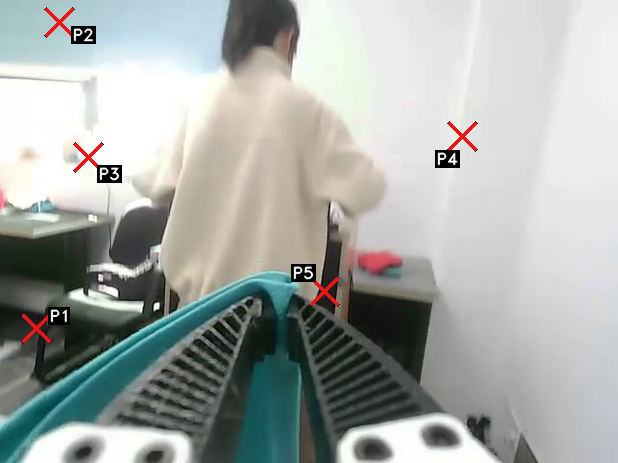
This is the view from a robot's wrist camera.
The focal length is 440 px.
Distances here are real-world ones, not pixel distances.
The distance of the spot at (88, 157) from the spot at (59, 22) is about 70 cm.
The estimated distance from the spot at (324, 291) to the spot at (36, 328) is 189 cm.
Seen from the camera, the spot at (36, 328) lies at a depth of 240 cm.
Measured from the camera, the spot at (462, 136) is 173 cm away.
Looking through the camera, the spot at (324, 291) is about 134 cm away.
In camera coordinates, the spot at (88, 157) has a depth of 246 cm.
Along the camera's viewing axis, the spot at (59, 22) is 229 cm out.
